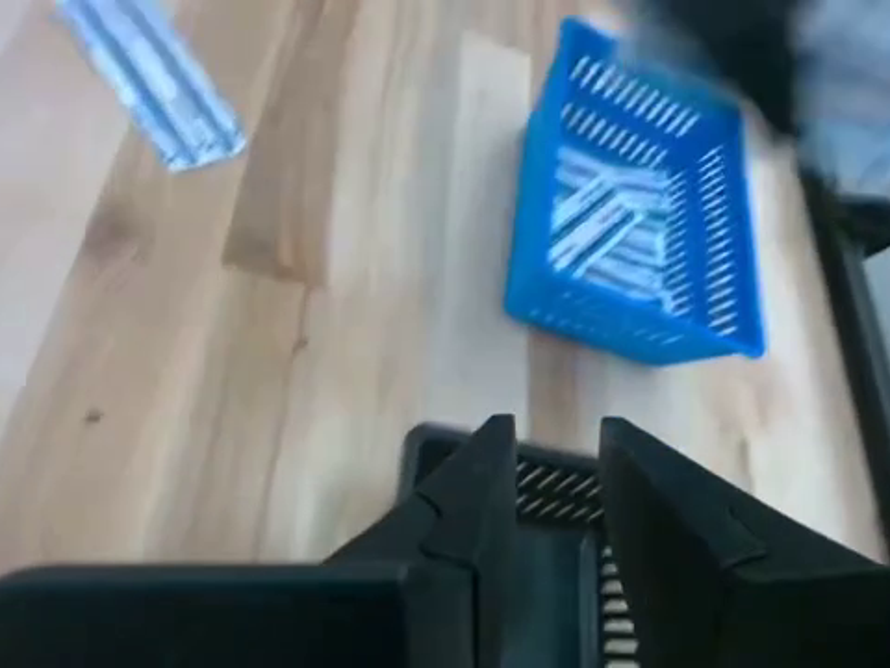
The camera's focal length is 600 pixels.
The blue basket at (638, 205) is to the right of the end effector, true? Yep.
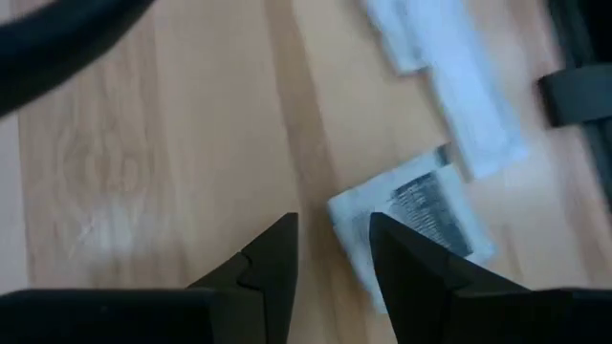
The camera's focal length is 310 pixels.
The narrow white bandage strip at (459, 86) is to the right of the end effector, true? Yep.
